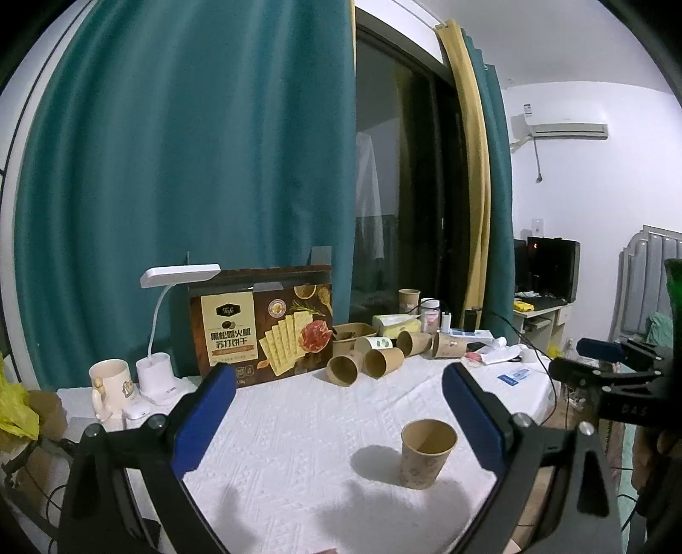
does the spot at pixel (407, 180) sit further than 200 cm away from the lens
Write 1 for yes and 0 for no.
0
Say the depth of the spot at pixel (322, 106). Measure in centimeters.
60.1 cm from the camera.
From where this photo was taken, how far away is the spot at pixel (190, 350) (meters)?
Approximately 0.604 m.
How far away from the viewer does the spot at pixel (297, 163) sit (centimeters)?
Its depth is about 65.4 cm.
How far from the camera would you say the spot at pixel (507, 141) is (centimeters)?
Maybe 115.6 cm.
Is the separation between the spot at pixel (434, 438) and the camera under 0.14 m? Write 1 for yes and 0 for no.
0
